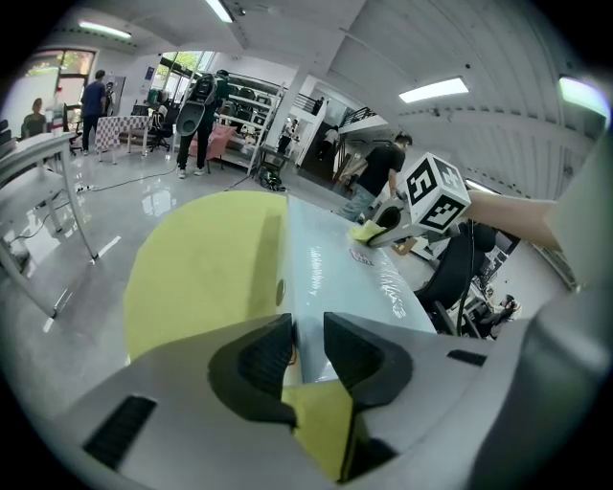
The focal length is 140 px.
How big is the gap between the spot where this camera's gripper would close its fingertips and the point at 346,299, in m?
0.04

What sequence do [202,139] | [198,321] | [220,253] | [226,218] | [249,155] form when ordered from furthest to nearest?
[249,155]
[202,139]
[226,218]
[220,253]
[198,321]

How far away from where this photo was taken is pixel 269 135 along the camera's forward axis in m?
2.67

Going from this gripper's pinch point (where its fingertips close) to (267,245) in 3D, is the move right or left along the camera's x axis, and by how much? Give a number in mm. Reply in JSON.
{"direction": "left", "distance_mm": 73}

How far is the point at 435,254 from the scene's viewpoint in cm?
405.5

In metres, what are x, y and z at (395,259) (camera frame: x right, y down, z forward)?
(1.900, 0.333, 2.789)

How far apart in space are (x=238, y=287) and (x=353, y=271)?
14.0 cm

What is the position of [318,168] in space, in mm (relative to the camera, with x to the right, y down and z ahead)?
(480, -2978, 5275)

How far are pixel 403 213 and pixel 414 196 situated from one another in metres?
0.05

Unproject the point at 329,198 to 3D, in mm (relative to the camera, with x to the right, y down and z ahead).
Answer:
(655, -1270, 3849)

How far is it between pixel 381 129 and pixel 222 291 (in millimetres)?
5453

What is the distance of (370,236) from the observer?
28.3cm

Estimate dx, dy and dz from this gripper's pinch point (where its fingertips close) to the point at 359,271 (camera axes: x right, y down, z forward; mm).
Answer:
(58, -20, 60)

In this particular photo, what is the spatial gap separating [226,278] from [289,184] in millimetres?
3669

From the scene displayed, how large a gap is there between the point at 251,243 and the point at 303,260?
0.342 feet

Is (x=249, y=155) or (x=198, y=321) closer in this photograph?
(x=198, y=321)

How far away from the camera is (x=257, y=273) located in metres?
0.19

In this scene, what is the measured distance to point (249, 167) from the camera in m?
2.69

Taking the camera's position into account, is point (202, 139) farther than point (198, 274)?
Yes

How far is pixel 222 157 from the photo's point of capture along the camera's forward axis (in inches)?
100.67

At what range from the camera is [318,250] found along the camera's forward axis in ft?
0.65

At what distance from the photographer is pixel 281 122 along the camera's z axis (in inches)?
100.55

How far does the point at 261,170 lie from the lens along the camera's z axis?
2696mm

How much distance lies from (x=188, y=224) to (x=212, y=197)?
0.345 ft

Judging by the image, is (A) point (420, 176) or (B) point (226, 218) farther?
(B) point (226, 218)

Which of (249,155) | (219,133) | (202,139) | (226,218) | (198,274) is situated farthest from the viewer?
(249,155)
